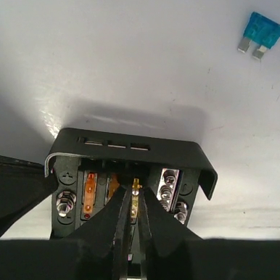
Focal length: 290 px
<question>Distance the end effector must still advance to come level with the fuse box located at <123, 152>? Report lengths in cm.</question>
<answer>Still 1.3 cm.</answer>
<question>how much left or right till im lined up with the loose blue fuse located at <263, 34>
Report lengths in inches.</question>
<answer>It comes to 2.7 in right.</answer>
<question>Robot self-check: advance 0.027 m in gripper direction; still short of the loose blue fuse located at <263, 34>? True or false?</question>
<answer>True</answer>
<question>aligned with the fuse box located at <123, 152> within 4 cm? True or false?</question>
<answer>True</answer>
